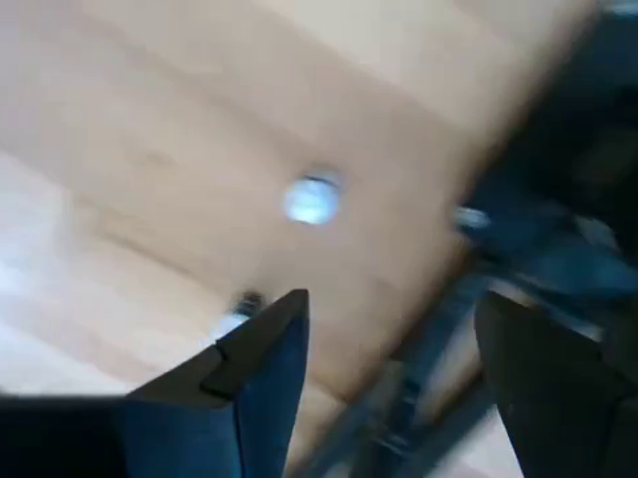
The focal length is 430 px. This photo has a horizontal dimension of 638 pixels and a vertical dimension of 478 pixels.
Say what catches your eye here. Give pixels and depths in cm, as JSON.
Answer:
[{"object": "small white-capped bottle", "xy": [313, 199], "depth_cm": 19.8}]

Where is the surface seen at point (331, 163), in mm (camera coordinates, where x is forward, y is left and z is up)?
(228, -7, 40)

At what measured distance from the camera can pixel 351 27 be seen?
20.1 cm

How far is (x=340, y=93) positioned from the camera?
0.21 meters

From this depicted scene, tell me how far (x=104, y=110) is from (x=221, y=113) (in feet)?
0.21

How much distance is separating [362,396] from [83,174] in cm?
21.2

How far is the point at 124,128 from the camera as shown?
23.9cm

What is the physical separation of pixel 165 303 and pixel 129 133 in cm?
10.6

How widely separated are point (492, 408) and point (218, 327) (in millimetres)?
174

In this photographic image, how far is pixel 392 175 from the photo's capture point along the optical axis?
225mm

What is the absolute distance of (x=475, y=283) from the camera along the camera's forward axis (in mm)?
217

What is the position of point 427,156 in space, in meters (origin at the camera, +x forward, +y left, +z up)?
(0.218, -0.056, 0.043)

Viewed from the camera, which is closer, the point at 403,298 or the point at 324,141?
the point at 324,141

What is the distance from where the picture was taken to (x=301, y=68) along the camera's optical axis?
0.21 m

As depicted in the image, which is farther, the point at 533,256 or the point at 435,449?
the point at 435,449

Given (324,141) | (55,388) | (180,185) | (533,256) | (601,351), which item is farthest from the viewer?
(55,388)

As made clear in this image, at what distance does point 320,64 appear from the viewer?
0.687ft

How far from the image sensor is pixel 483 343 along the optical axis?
98mm
